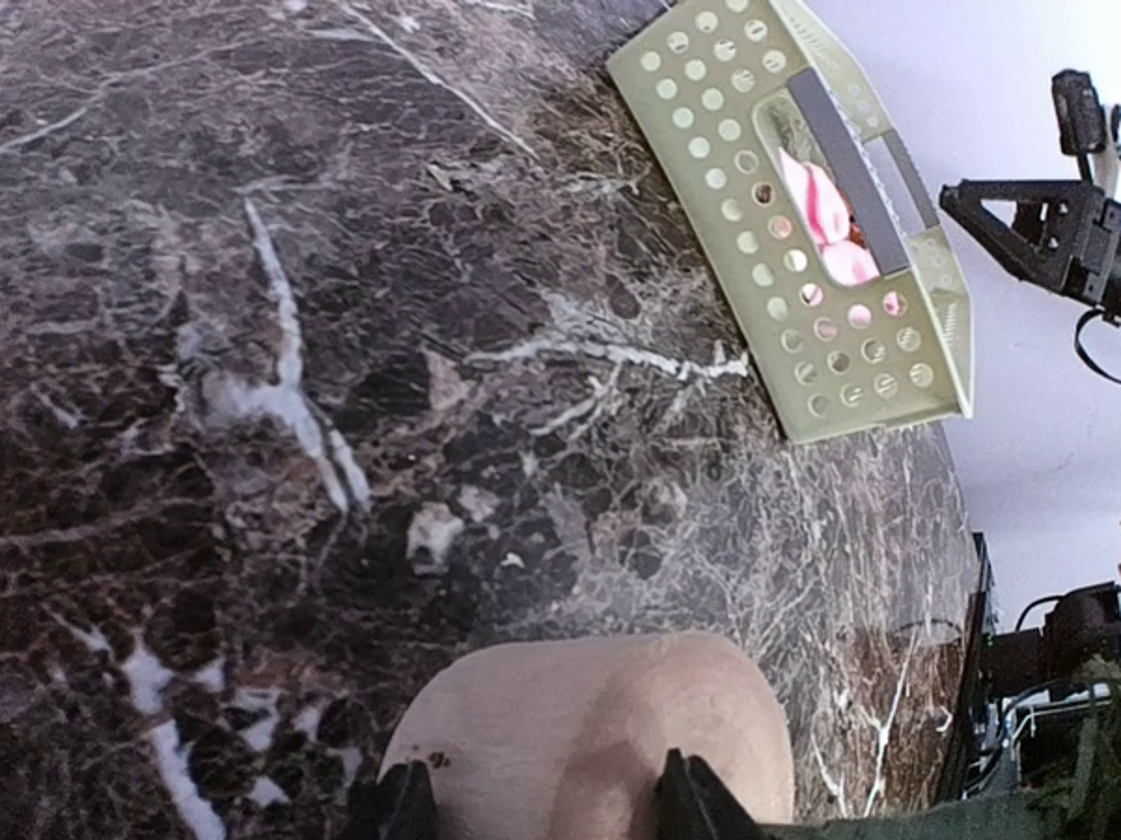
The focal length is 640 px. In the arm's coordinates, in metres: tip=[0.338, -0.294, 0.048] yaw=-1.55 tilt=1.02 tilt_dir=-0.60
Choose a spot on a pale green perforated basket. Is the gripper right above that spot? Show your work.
Pale green perforated basket: at (728, 83)
Spot straight below the gripper: (547, 790)
Offset right in the image: about 0.088 m
Offset up in the image: about 0.224 m
Image right, in the arm's axes = (cos(yaw), sin(yaw)) = (cos(-1.55), sin(-1.55)) = (0.021, -1.000)
Image up, in the arm's axes = (-sin(yaw), cos(yaw)) = (1.000, 0.021)
Move = offset right * image right + offset up * image up = 0.088 * (0.021, -1.000) + 0.224 * (1.000, 0.021) = (0.226, -0.083) m
New position = tip + move = (0.338, -0.294) + (0.226, -0.083) = (0.564, -0.377) m
Distance to move = sqrt(0.226^2 + (-0.083)^2) = 0.241 m
Lined up (within 0.02 m)? 0.241 >= 0.02, so no
